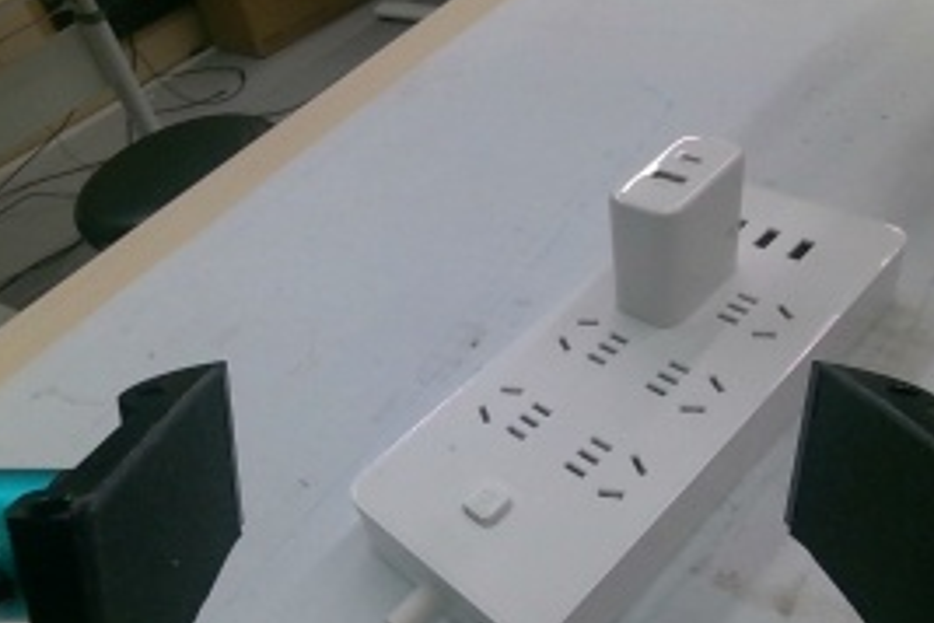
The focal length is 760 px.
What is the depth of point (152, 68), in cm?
255.2
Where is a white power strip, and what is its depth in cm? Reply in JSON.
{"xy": [533, 502], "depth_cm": 23.3}
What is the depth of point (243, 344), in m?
0.363
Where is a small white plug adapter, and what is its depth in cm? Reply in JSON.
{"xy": [676, 208], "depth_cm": 23.9}
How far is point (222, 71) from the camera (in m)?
2.552
